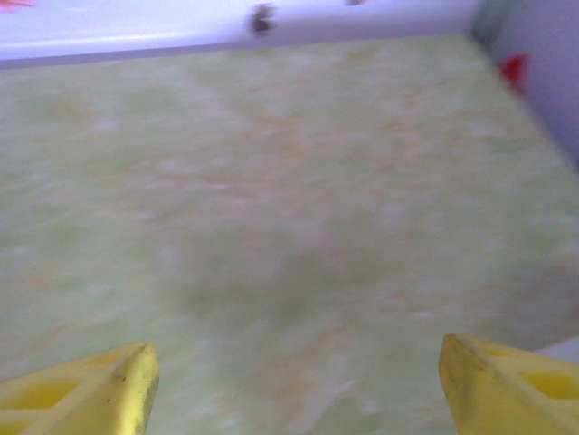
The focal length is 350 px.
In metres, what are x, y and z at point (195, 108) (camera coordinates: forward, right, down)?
(0.383, -0.105, -0.120)

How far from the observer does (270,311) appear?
263 mm

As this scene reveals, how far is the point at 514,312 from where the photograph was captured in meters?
0.268

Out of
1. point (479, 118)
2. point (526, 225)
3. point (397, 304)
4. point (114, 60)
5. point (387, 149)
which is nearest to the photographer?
point (397, 304)

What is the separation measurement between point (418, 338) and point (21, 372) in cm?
27.6

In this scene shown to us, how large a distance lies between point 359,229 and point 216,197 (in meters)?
0.131

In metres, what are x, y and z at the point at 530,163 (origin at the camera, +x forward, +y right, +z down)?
(0.355, 0.243, -0.055)

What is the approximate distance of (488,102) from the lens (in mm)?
406

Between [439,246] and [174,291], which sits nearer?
[174,291]

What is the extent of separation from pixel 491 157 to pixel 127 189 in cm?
35.9

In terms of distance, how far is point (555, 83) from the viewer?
41.5 centimetres

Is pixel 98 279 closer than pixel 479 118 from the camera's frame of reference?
Yes

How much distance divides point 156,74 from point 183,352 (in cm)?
32.3

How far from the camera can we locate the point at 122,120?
1.210 feet

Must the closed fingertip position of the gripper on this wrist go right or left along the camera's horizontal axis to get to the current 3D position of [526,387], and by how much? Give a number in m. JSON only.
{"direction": "right", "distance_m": 0.041}

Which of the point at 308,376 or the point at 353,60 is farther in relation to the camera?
the point at 353,60

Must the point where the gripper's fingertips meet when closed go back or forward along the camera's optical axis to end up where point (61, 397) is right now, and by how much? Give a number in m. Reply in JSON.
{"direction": "back", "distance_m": 0.022}

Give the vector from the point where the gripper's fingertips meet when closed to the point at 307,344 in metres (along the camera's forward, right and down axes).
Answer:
(0.158, 0.009, 0.054)

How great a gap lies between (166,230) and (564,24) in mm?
480

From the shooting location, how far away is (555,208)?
1.063ft

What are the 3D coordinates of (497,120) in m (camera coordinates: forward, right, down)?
(0.390, 0.229, -0.109)

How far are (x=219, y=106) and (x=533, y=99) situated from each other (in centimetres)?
39.5

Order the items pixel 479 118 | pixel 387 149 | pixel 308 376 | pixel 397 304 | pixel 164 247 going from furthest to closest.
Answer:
pixel 479 118, pixel 387 149, pixel 164 247, pixel 397 304, pixel 308 376

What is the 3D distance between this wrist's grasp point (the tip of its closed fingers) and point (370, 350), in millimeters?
176

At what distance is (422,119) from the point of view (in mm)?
386

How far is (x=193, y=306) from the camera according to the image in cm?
26.3

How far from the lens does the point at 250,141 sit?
35.8cm
